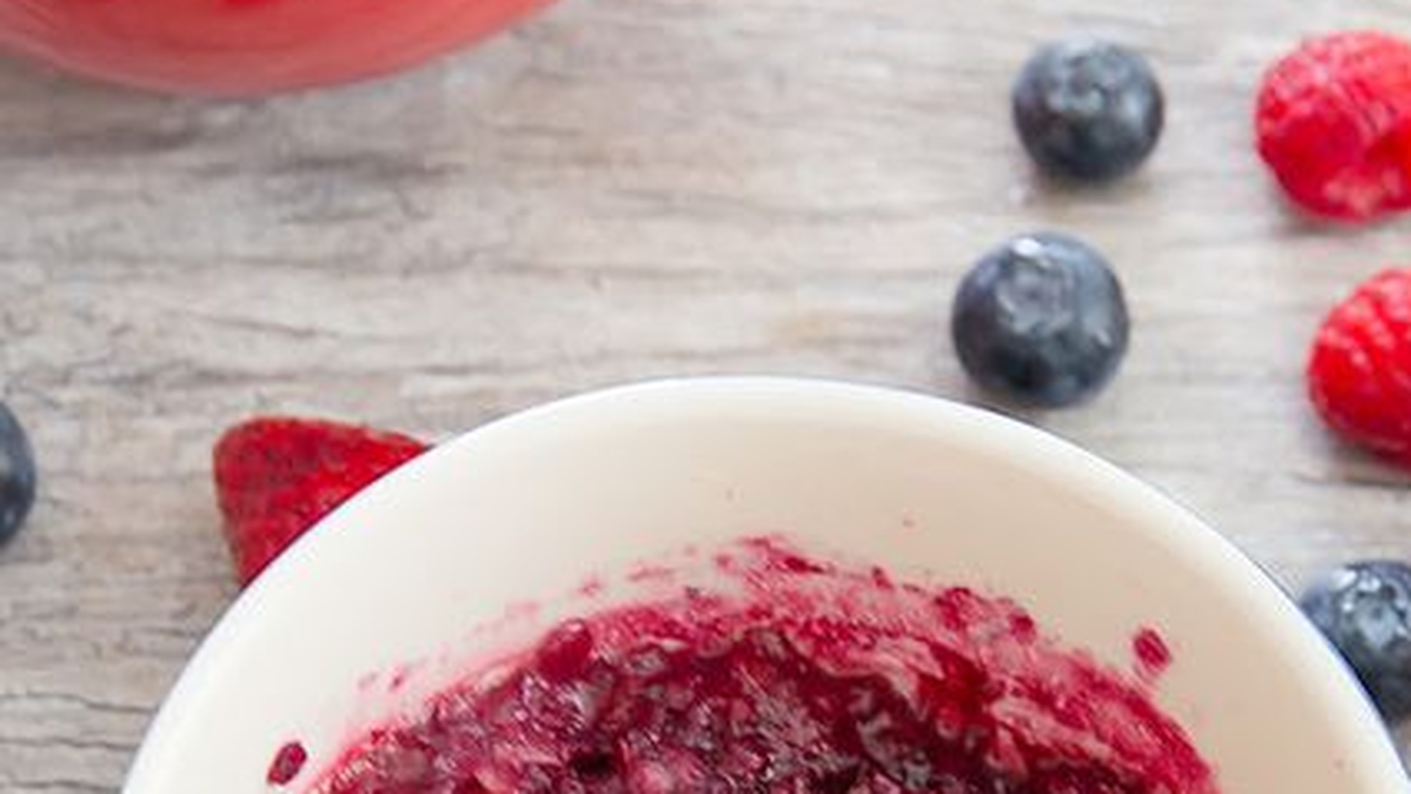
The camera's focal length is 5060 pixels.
Let me know the depth of the blueberry seen at (1040, 320). Use centimetres.
Answer: About 45.2 cm
Where along the depth axis is the point at (891, 503), counting from the camera in centimetres?
Answer: About 39.7 cm
From where the camera stands, is the point at (595, 599) or the point at (957, 44) closer?
Answer: The point at (595, 599)
Depth to the point at (954, 659), please. Use centimetres.
Answer: About 40.7 cm
Can you measure the blueberry seen at (1040, 320) to the point at (957, 44) in centimetres?
Answer: About 3.8 cm
